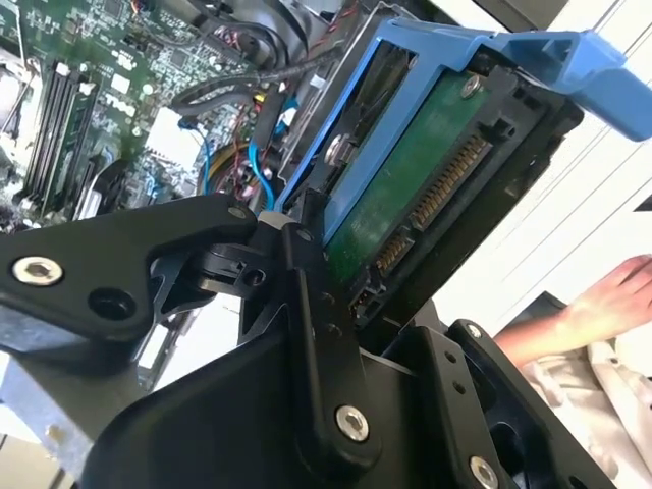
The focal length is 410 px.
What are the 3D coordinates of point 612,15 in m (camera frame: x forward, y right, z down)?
(0.335, 0.241, -0.190)

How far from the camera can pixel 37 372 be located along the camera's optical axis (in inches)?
2.44

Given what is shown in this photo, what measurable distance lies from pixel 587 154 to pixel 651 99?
383 mm

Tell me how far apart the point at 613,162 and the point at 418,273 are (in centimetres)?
40.6

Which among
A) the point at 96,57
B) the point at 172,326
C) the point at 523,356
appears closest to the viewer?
the point at 96,57

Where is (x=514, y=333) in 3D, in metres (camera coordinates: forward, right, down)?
(0.648, 0.307, 0.147)

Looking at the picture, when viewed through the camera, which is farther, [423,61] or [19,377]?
[423,61]

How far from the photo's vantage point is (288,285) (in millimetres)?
94

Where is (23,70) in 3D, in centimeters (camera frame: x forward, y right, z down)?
(34.0, -25.6, -14.6)

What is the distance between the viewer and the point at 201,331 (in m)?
0.305

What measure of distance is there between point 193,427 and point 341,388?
25 mm

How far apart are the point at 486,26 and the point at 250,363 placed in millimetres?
198

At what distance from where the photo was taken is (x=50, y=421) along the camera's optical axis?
61 millimetres

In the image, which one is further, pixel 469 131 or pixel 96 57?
pixel 96 57

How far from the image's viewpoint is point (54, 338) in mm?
61

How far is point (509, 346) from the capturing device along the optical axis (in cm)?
65.2

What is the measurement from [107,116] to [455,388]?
1.259ft

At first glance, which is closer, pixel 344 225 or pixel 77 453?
pixel 77 453

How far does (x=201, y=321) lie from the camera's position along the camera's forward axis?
0.299 meters

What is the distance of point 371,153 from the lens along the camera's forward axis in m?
0.130

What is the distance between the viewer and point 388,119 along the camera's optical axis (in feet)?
0.416

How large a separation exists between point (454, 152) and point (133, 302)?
7.6cm

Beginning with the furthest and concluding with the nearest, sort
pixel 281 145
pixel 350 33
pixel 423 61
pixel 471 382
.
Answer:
pixel 281 145 > pixel 350 33 > pixel 423 61 > pixel 471 382
